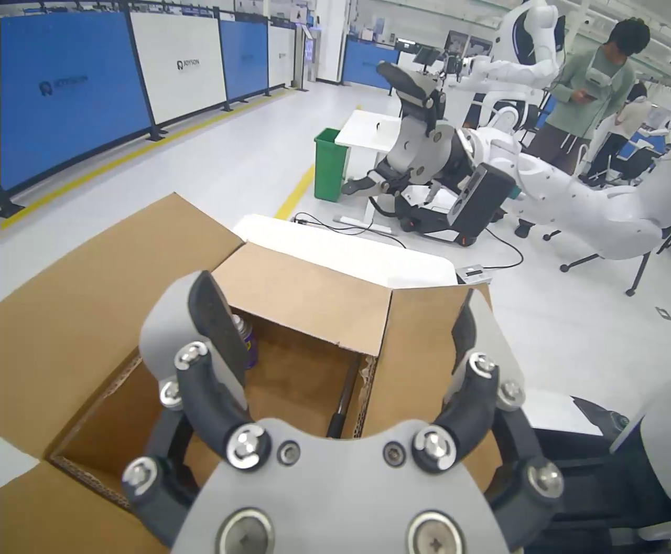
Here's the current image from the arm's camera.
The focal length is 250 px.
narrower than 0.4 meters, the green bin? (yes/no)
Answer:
yes
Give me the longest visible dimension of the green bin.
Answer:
around 0.57 meters
